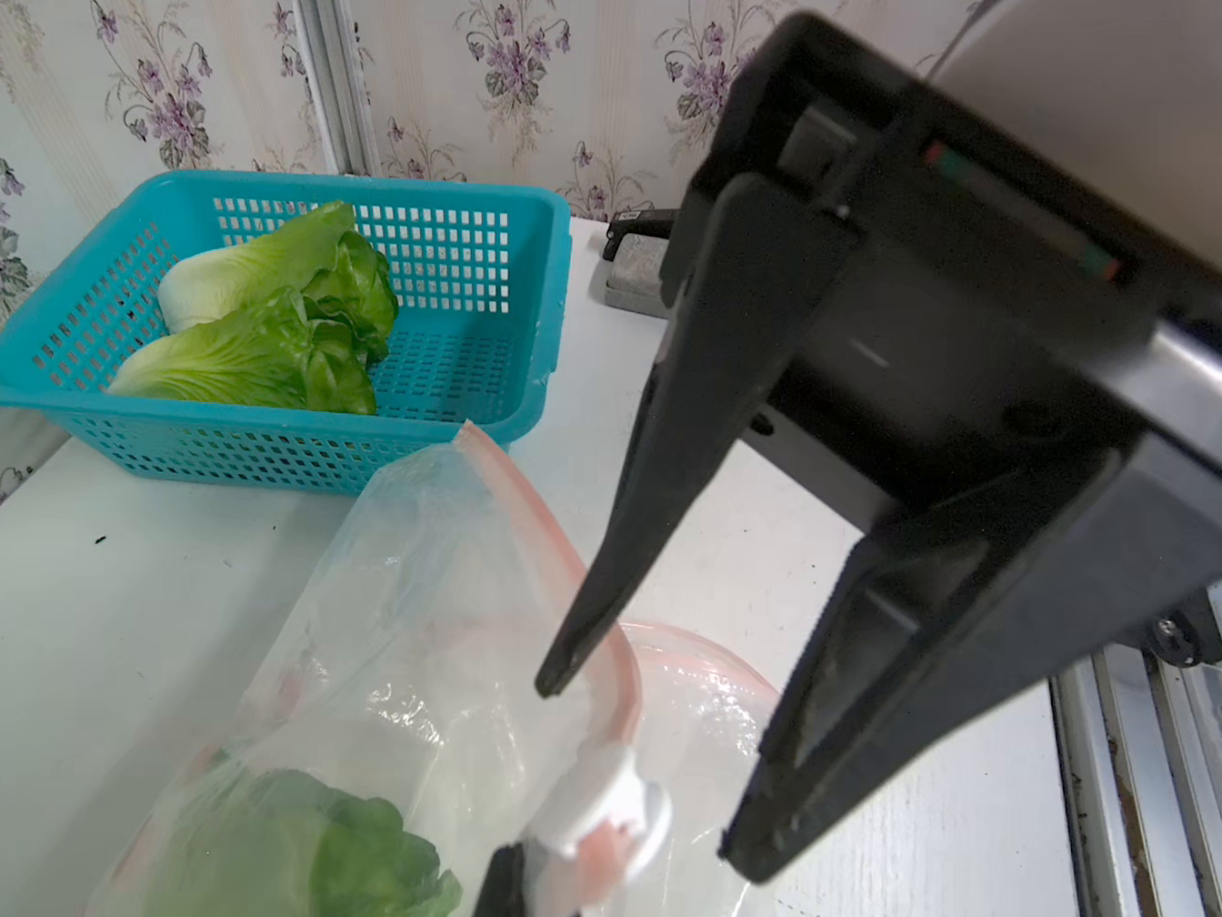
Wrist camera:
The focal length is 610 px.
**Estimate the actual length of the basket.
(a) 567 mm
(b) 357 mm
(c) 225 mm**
(b)

